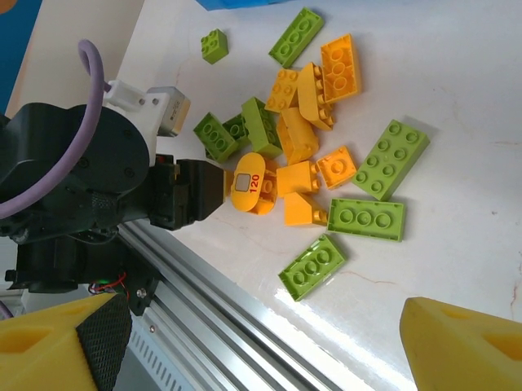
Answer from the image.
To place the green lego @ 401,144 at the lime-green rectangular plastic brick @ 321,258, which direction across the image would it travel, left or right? Left
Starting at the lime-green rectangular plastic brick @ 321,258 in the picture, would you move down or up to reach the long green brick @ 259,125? Up
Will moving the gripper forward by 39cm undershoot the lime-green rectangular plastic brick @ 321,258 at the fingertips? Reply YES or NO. NO
